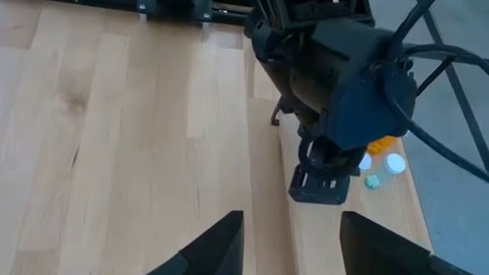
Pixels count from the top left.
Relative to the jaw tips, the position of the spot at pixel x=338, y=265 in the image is lower.
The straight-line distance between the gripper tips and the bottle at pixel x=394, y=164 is 348 millimetres.
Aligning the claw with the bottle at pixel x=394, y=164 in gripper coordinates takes 162 millimetres right and 86 millimetres down.
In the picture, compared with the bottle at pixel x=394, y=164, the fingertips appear lower.
